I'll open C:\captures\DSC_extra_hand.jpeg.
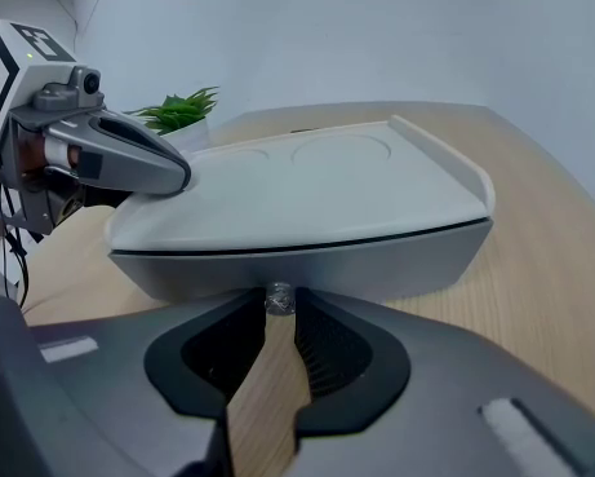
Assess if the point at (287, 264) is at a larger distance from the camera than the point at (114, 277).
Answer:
no
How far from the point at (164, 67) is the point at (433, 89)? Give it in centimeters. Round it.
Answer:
142 centimeters
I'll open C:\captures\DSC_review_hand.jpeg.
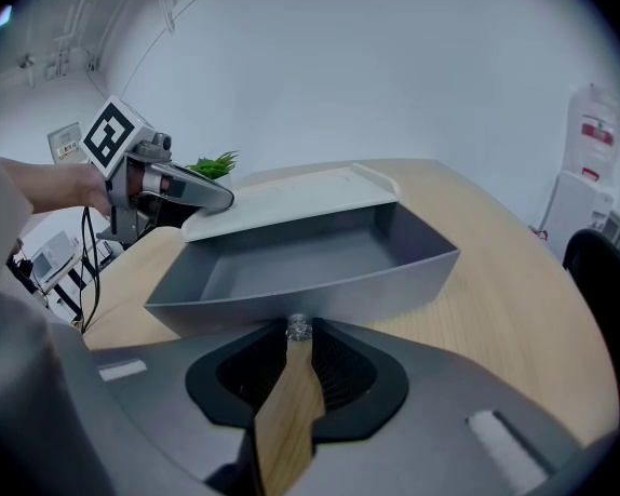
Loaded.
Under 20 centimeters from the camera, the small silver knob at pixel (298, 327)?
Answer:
yes
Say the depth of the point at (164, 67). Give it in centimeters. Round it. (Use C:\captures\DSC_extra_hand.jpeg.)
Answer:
74 centimeters
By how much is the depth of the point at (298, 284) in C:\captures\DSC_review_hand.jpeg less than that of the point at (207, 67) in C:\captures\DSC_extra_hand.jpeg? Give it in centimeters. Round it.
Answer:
54 centimeters
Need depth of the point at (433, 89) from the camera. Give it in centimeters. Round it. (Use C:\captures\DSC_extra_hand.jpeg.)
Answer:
47 centimeters
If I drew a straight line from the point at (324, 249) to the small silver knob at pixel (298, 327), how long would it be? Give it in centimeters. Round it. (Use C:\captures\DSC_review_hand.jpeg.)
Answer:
9 centimeters
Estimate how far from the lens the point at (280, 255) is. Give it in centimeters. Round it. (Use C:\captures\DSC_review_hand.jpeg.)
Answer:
18 centimeters
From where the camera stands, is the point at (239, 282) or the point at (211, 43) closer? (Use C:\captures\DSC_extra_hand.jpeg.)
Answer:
the point at (239, 282)
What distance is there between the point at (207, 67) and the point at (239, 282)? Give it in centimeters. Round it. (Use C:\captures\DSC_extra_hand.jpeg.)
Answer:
114 centimeters
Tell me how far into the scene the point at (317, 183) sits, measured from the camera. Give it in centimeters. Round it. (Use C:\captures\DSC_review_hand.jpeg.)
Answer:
20 centimeters
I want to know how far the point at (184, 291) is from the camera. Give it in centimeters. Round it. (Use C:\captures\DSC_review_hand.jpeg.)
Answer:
13 centimeters
